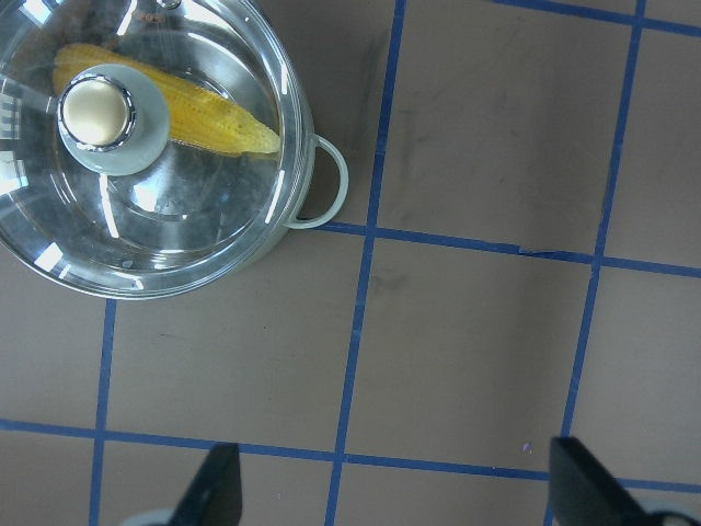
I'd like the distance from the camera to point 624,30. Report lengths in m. ~0.499 m.
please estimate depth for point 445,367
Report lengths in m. ~0.530 m.
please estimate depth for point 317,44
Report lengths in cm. ~48.3 cm.
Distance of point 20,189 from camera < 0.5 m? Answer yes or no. Yes.
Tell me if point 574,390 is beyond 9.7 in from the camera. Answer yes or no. Yes.
